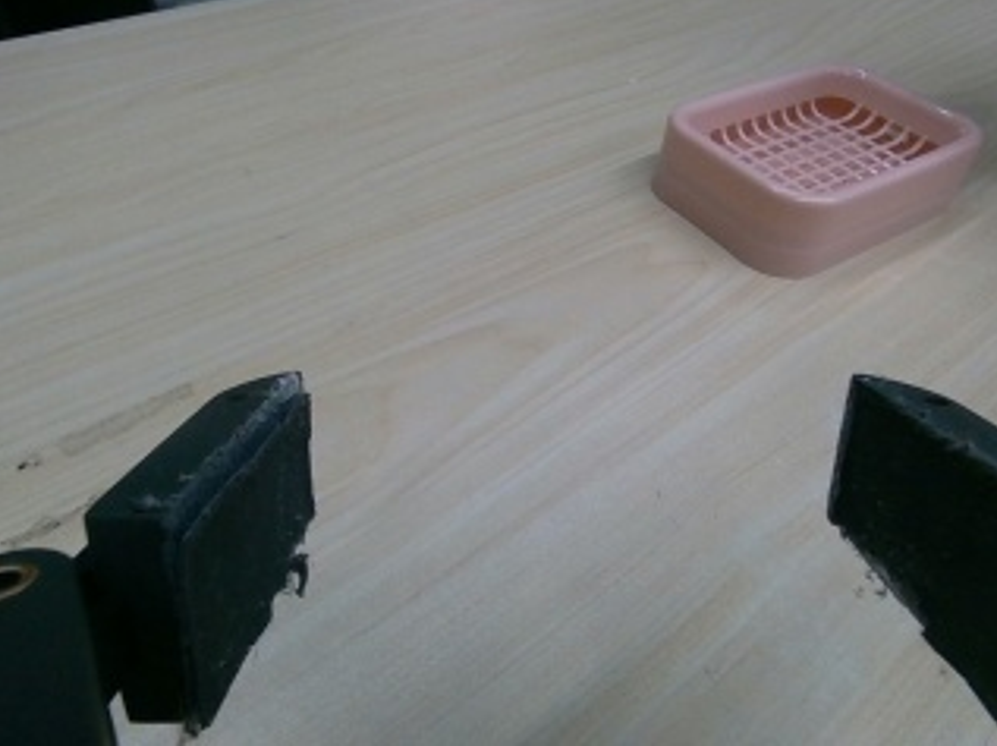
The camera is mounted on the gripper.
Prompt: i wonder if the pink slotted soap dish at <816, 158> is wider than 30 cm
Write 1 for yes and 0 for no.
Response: 0

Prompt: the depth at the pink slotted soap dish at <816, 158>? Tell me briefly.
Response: 29.8 cm or so.

